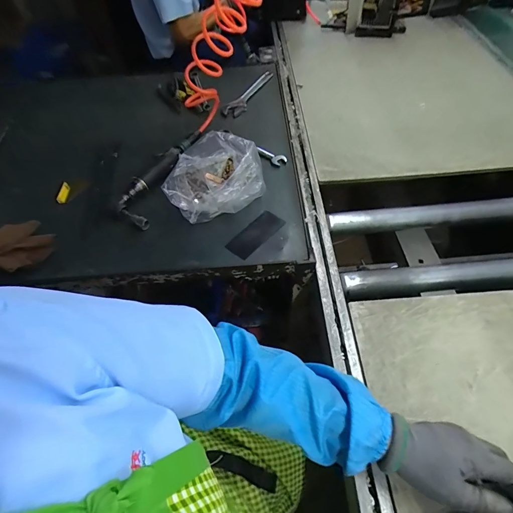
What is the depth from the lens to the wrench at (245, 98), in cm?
93.1
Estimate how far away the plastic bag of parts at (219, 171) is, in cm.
67.4
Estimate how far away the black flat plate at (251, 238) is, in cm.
64.2
